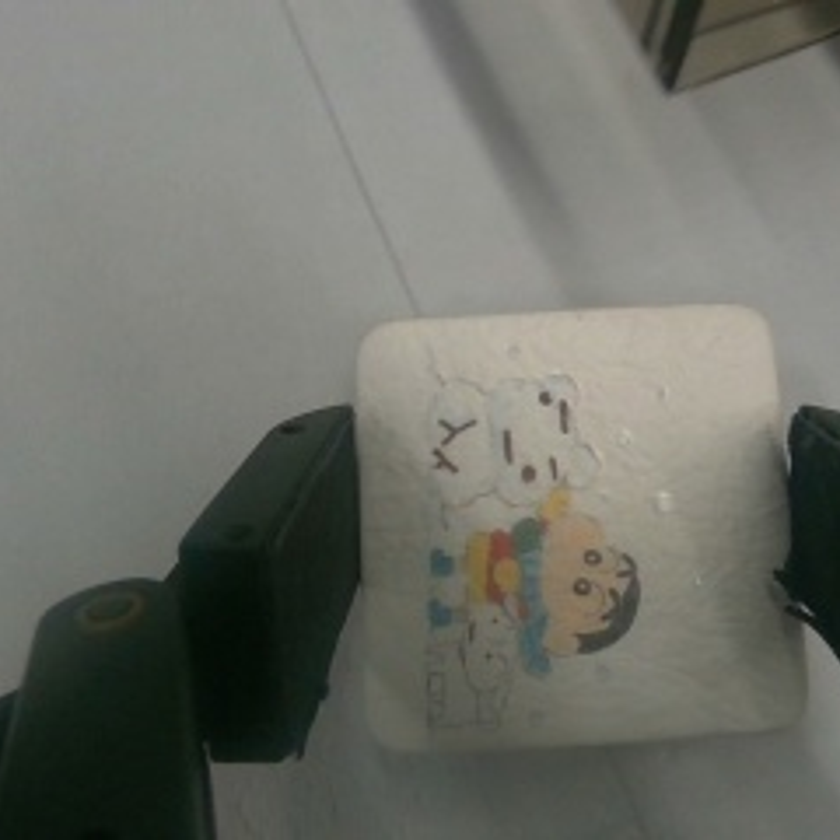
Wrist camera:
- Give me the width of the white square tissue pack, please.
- That'd be about 4.9 centimetres.
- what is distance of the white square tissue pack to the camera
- It's about 8.7 centimetres away.
